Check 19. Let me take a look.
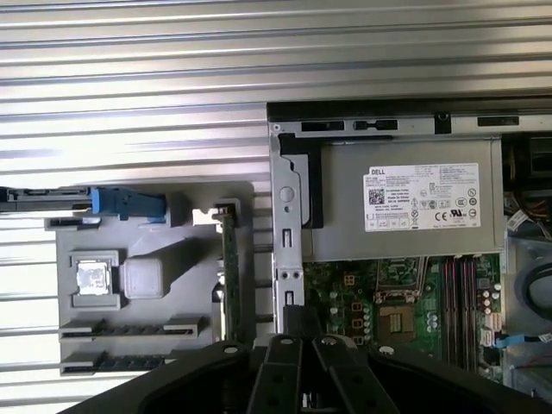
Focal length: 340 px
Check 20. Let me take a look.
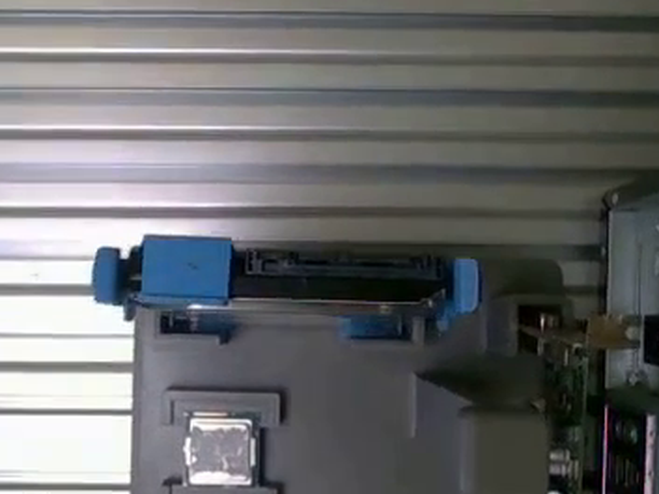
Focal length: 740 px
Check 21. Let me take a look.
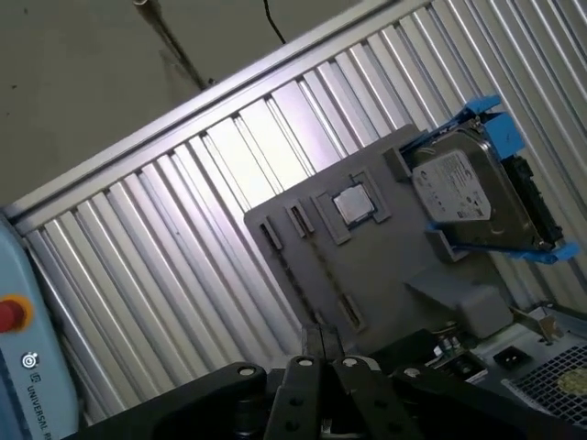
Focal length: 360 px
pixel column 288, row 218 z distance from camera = 37.2 cm
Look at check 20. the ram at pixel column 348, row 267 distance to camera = 22.4 cm
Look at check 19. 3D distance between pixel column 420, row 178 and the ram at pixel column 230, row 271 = 18.2 cm
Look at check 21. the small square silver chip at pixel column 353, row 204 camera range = 36.7 cm
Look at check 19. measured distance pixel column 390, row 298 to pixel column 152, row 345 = 26.4 cm
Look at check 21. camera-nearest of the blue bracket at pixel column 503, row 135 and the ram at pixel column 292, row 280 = The blue bracket
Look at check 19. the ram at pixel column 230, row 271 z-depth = 31.5 cm
